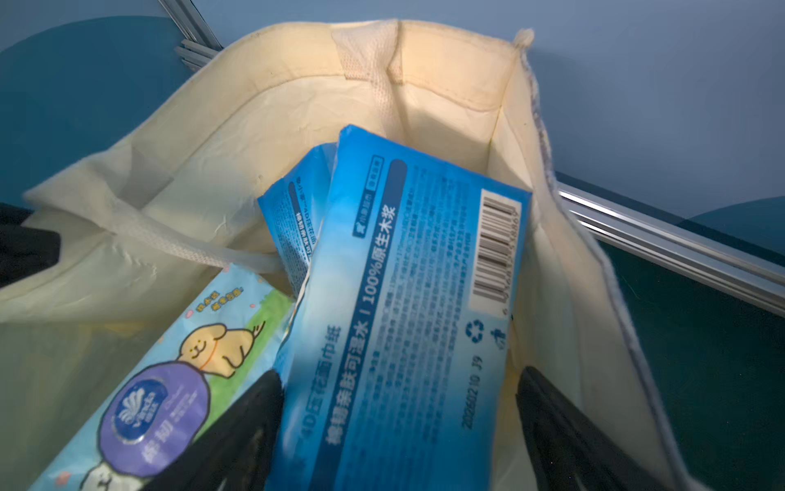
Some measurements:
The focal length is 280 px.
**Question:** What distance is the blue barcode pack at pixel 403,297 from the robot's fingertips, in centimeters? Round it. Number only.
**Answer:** 3

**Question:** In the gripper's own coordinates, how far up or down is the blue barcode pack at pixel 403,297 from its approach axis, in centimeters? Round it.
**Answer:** 3 up

